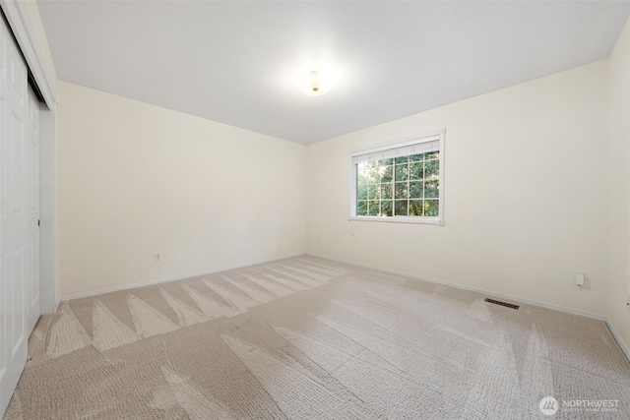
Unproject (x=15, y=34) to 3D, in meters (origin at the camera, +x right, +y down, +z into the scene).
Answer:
(-1.77, -1.03, 1.37)

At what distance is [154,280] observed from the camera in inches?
126

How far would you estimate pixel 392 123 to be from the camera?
3.74m

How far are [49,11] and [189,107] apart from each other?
160 cm

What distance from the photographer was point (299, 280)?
11.1ft

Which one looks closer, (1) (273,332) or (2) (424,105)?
(1) (273,332)

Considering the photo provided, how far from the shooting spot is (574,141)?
2.31 metres

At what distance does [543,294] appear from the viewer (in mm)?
2498

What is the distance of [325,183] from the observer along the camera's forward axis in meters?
4.83

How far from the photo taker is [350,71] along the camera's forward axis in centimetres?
239

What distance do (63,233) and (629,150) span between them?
5298mm

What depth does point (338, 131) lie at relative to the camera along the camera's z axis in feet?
14.2

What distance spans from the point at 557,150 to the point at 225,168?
14.1 ft

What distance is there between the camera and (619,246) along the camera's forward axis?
6.17 ft

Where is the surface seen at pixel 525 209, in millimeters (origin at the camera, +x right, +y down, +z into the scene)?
(2349, -11, 2590)

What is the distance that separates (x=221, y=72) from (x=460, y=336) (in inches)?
131

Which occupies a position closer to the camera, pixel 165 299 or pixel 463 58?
pixel 463 58

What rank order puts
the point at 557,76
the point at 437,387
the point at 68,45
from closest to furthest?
1. the point at 437,387
2. the point at 68,45
3. the point at 557,76

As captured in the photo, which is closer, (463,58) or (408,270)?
(463,58)

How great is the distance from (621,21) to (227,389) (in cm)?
376

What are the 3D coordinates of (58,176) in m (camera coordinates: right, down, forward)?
(-2.83, -0.37, 2.56)

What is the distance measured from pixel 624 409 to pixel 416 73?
282cm

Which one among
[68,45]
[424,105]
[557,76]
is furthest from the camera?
[424,105]
